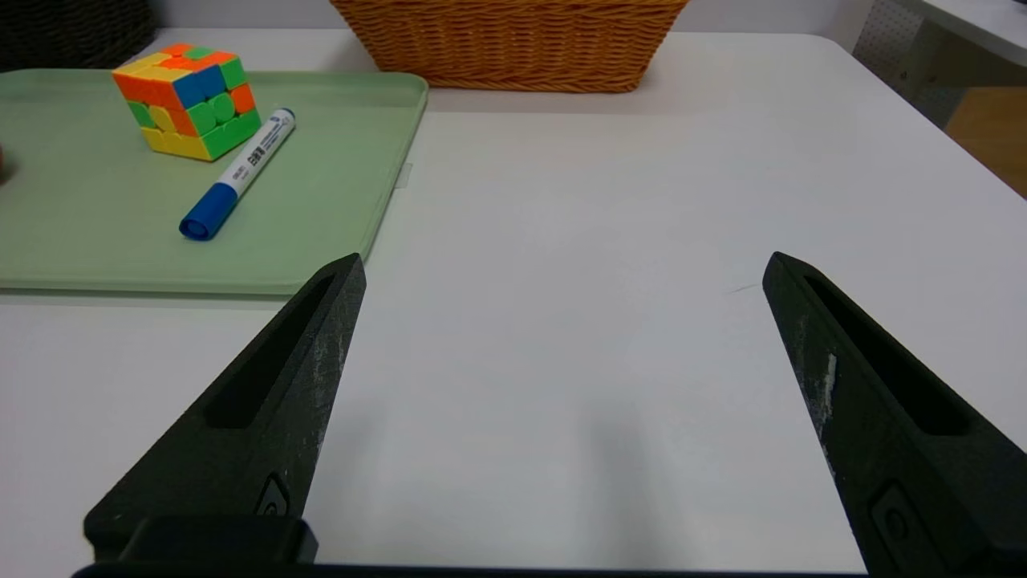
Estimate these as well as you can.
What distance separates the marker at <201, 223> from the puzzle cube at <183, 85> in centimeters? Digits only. 10.6
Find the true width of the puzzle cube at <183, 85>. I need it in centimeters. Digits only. 7.6
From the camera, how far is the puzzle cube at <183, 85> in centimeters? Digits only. 32.2
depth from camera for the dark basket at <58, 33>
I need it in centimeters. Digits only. 43.2
